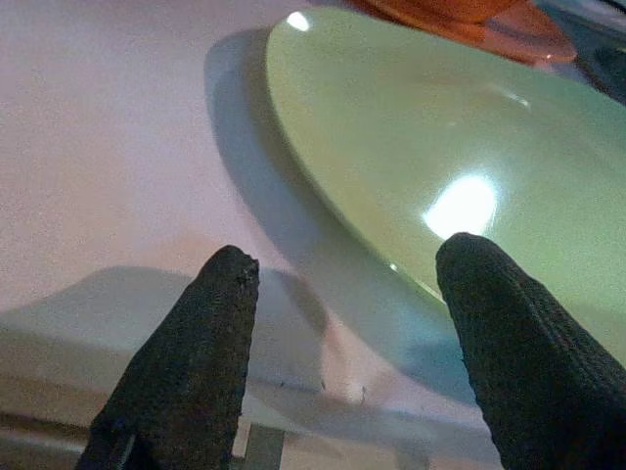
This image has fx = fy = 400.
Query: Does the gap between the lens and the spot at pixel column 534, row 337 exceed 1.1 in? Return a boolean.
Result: true
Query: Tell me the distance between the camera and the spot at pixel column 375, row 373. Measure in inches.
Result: 4.6 in
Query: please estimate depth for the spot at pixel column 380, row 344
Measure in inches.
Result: 4.8 in
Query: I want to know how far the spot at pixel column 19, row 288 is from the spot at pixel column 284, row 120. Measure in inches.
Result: 4.0 in
